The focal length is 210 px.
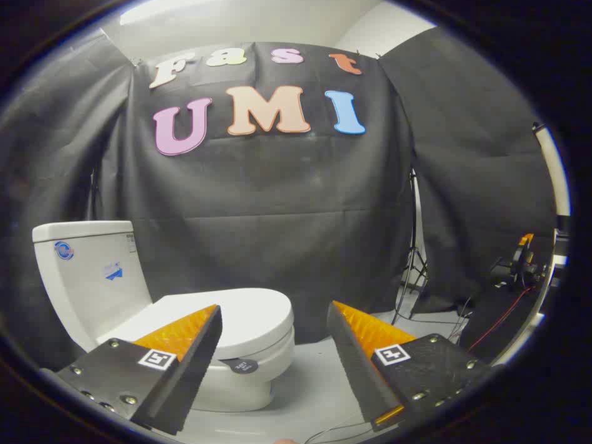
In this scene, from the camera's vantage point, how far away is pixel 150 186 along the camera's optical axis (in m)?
0.758

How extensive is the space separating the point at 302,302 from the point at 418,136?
114.9 centimetres

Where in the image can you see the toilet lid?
[251, 319]

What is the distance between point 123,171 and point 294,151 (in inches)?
33.43

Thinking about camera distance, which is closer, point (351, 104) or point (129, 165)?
point (129, 165)

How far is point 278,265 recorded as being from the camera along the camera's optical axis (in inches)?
32.67

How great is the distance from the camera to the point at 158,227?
764 mm

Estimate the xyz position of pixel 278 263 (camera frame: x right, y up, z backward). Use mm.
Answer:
(-71, -195, -830)

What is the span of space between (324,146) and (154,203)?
0.824m

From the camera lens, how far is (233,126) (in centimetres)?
80.0

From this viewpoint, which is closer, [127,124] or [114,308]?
[114,308]

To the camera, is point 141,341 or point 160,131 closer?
point 141,341

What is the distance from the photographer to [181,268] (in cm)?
78.1

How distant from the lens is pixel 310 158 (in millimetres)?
855

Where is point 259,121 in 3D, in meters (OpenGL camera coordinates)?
(-0.151, 0.520, -0.813)

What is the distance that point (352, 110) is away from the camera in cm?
87.2

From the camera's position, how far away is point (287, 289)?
2.745ft

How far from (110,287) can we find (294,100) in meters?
1.122

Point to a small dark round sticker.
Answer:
(244, 366)
